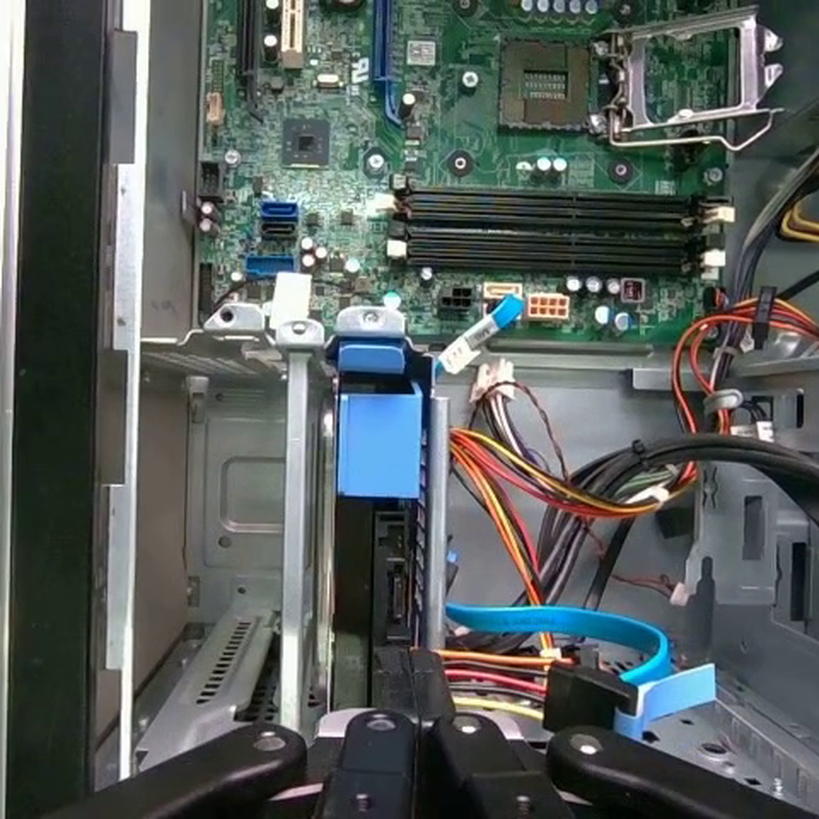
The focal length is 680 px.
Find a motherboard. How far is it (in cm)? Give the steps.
Position in the image: (403, 152)
Edge pixels: (200, 172), (726, 172)
Size in pixels = 726 − 200 = 526 px
Actual size ≈ 24.4 cm
Depth = focal length × actual size / size in pixels = 680 × 24.4 / 526 = 31.5 cm
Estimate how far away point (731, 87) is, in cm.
30.5
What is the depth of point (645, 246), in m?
0.309
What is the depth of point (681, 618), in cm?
33.0
